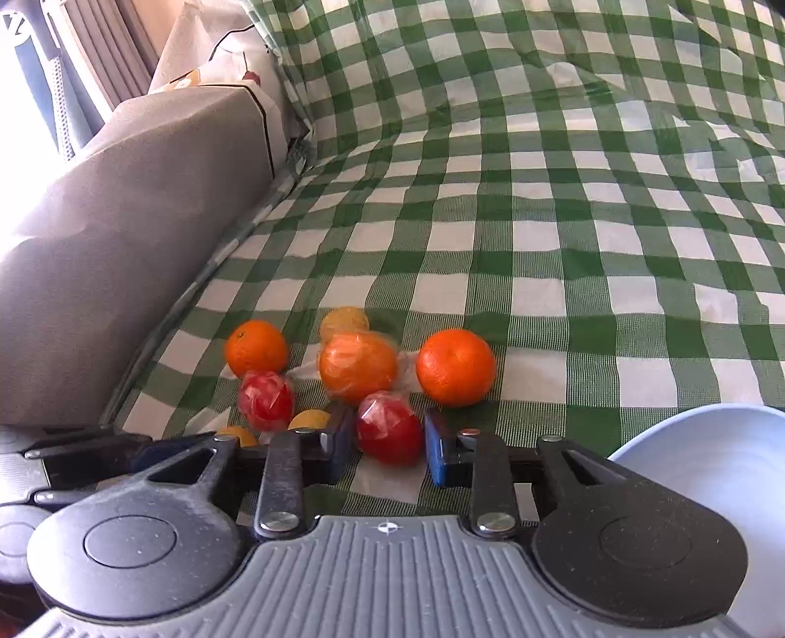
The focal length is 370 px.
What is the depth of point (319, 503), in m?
0.157
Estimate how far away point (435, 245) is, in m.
0.252
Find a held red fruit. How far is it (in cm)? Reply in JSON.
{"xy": [390, 427], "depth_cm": 13.0}
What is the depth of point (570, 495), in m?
0.062
